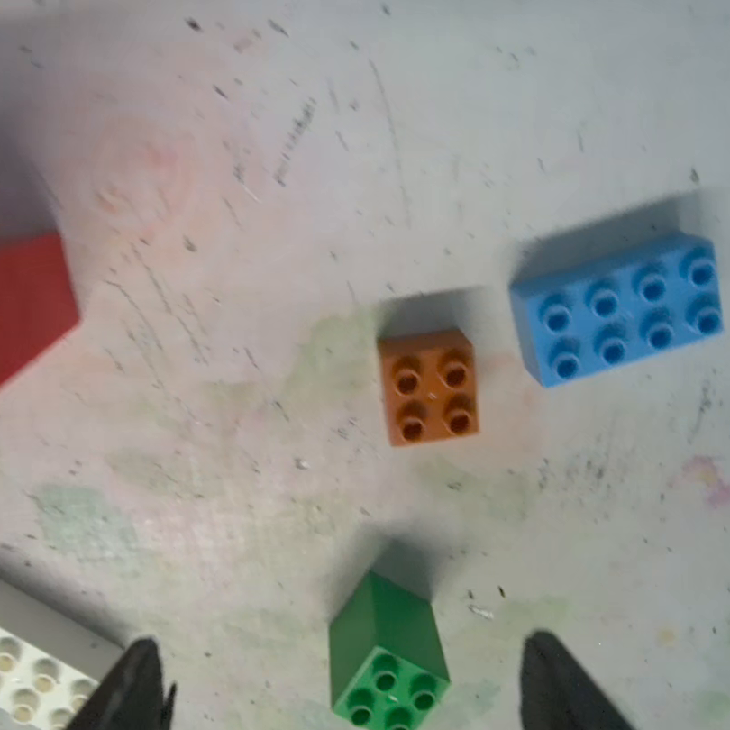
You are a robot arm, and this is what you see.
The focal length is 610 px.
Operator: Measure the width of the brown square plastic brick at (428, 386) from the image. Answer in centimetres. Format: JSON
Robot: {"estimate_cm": 3.2}
